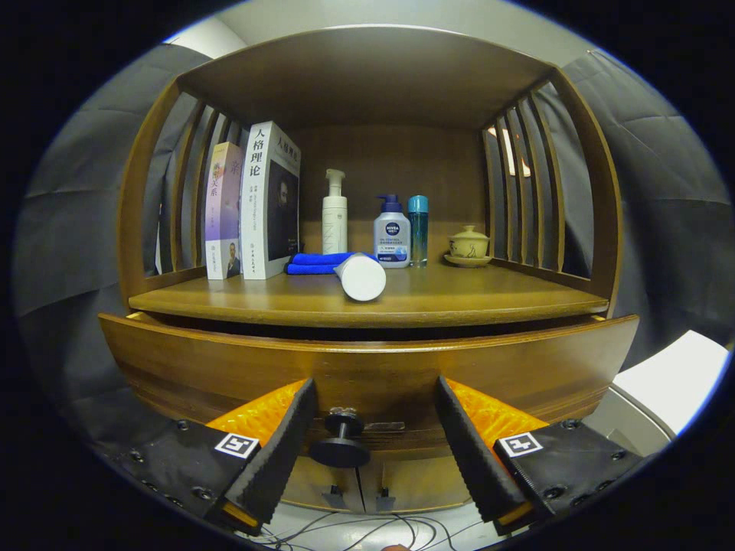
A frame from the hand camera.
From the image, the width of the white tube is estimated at 4 centimeters.
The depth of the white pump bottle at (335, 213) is 40 centimeters.
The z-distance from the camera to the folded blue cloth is 35 centimeters.
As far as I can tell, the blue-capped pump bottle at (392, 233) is 40 centimeters from the camera.
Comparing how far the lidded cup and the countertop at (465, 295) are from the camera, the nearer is the countertop.
